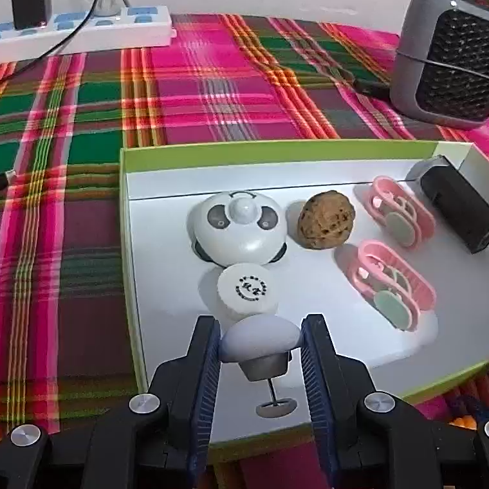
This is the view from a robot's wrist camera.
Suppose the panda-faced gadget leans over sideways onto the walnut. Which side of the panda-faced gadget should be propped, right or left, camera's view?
right
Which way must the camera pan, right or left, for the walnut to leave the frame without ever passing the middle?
left
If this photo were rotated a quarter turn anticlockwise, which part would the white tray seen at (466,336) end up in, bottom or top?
top
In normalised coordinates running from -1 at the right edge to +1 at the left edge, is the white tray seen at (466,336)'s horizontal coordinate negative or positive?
negative
